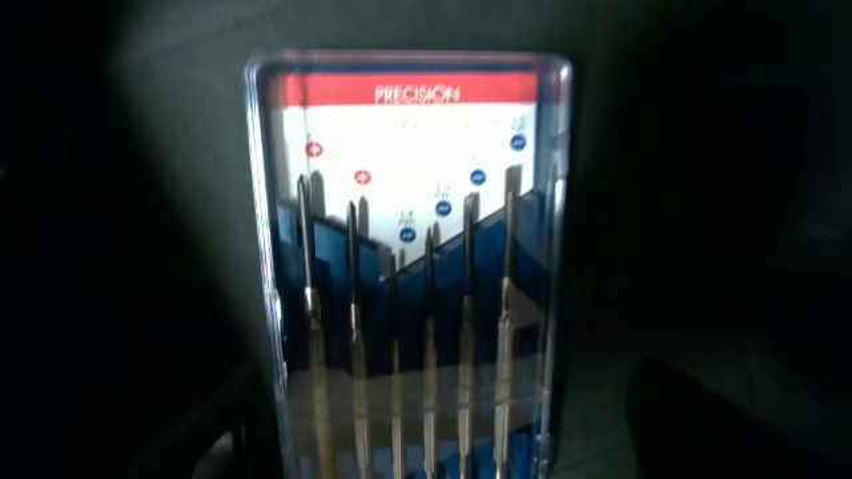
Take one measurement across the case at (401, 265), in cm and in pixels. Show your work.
Actual span ≈ 8.1 cm
Edges: (261, 265), (558, 265)
Apparent span = 558 − 261 = 297 px
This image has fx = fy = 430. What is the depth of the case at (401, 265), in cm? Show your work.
Distance from the camera = focal length × actual span / apparent span = 430 × 8.1 / 297 = 11.7 cm
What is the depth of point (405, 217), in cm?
11.2
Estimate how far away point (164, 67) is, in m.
0.100
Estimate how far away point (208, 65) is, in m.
0.101
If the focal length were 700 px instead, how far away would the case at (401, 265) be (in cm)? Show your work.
Distance from the camera = focal length × actual span / apparent span = 700 × 8.1 / 297 = 19.1 cm
